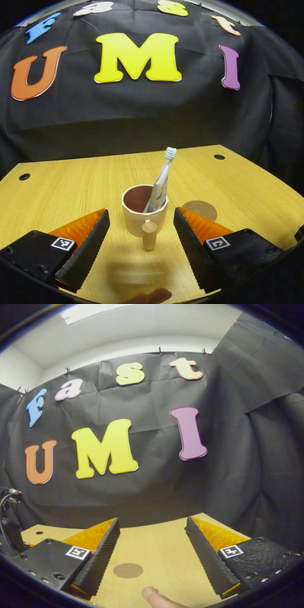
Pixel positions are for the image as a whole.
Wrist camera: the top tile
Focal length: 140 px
what is distance of the wooden desktop located at (65, 190) to the camera
Answer:
Looking through the camera, the wooden desktop located at (65, 190) is about 30.4 cm away.
Assess if the toothbrush located at (169, 153) is at a larger distance from the camera than the round coaster located at (200, 209).
Answer:
No
hey which is further back, the surface at (202, 225) or the toothpaste located at (159, 192)
Answer:
Of the two, the surface at (202, 225) and the toothpaste located at (159, 192), the farther is the toothpaste located at (159, 192).
Say the depth of the surface at (97, 62).
Answer:
The z-distance from the camera to the surface at (97, 62) is 35.5 cm.
How far apart are the toothbrush located at (169, 153) and the toothpaste located at (159, 192) in real space, point to point?
Answer:
In the real scene, the toothbrush located at (169, 153) and the toothpaste located at (159, 192) are separated by 6.3 cm, point to point.
what's the real distance the wooden desktop located at (65, 190) to the surface at (202, 225)
Answer:
In the real scene, the wooden desktop located at (65, 190) and the surface at (202, 225) are separated by 35.3 cm, point to point.
i need the depth for the surface at (60, 94)
Answer:
The picture puts the surface at (60, 94) at a depth of 37.0 cm.
Depth check: which is nearer the camera, the surface at (123, 176) or the surface at (104, 151)?
Answer:
Comparing the surface at (123, 176) and the surface at (104, 151), the smaller distance from the camera belongs to the surface at (123, 176).
